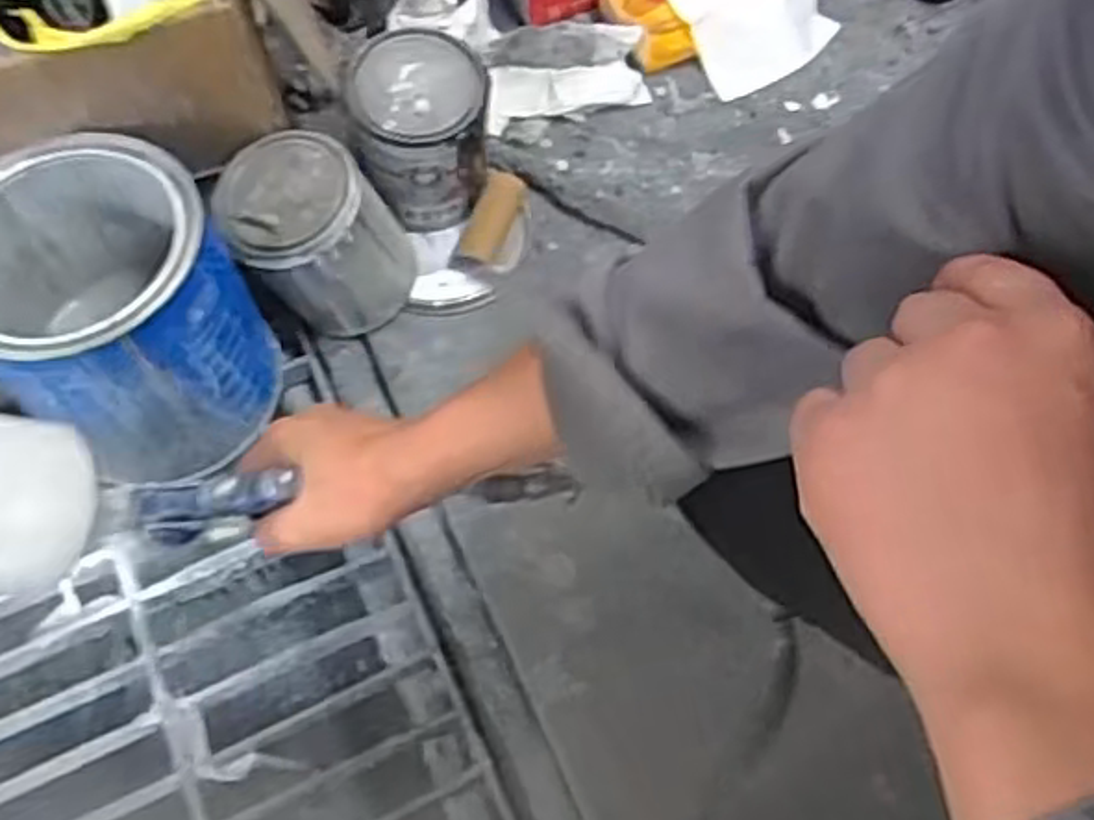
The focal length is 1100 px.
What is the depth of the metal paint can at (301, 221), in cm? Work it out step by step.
Endpoints: (251, 143), (380, 329)
True size ≈ 17.2 cm
Size in pixels = √((380 - 251)² + (329 - 143)²) = 226 px
Distance from the camera = focal length × true size / size in pixels = 1100 × 17.2 / 226 = 83.7 cm
